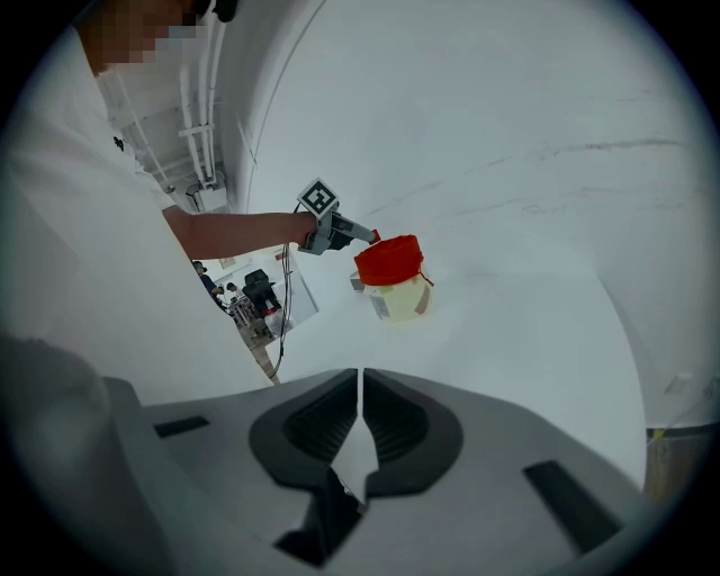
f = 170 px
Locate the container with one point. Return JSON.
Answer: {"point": [390, 262]}
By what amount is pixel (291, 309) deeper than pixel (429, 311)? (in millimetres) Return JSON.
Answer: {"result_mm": 1265}
